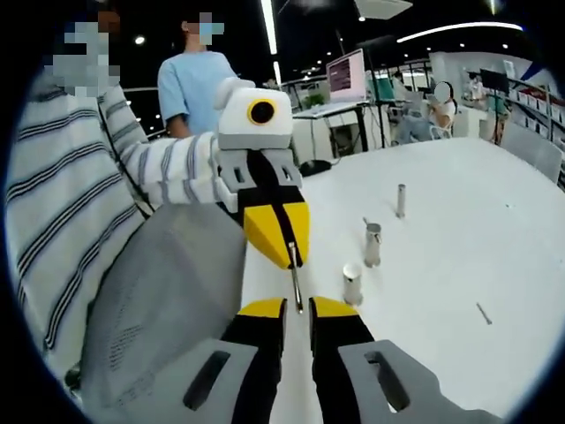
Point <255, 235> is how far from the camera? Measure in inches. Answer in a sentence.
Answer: From the lens, point <255, 235> is about 5.4 inches away.
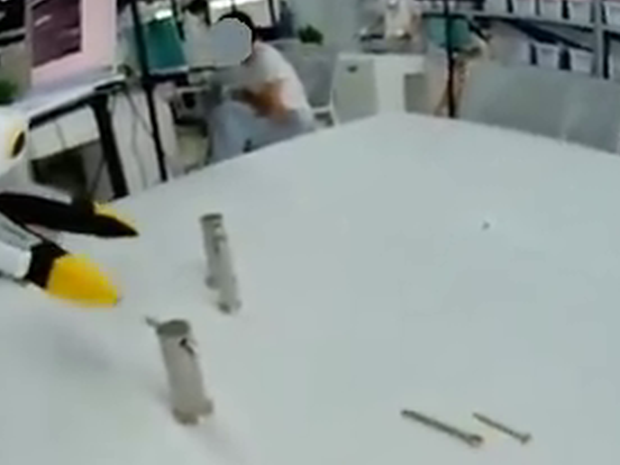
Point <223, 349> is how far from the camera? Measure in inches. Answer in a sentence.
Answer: From the lens, point <223, 349> is about 13.1 inches away.
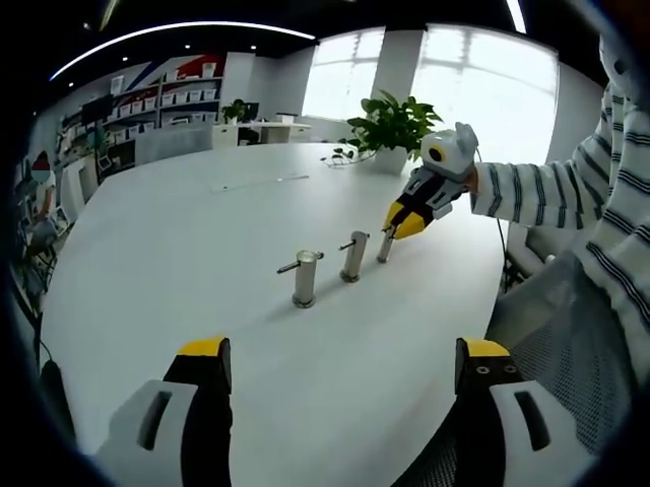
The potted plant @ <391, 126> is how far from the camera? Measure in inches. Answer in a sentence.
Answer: From the lens, the potted plant @ <391, 126> is about 28.6 inches away.
